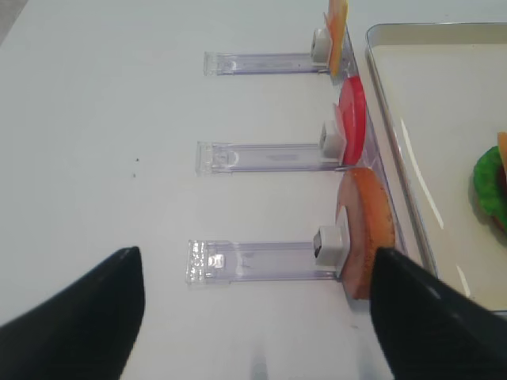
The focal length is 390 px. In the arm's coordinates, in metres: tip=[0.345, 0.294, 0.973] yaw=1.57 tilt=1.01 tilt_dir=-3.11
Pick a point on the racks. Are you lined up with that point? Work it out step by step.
Racks: at (261, 261)
Where the gripper would land if lowered straight down: (268, 377)
Gap right in the image: about -0.003 m
Gap up in the image: about 0.090 m
Image right, in the arm's axes = (cos(yaw), sin(yaw)) = (cos(1.57), sin(1.57)) = (0.001, 1.000)
Image up, in the arm's axes = (-sin(yaw), cos(yaw)) = (-1.000, 0.001)
Move = gap right * image right + gap up * image up = -0.003 * (0.001, 1.000) + 0.090 * (-1.000, 0.001) = (-0.090, -0.003) m
Goal = tip + move = (0.345, 0.294) + (-0.090, -0.003) = (0.255, 0.291) m
Distance to move = sqrt((-0.090)^2 + (-0.003)^2) = 0.090 m
Lined up (within 0.02 m)? 0.090 >= 0.02, so no
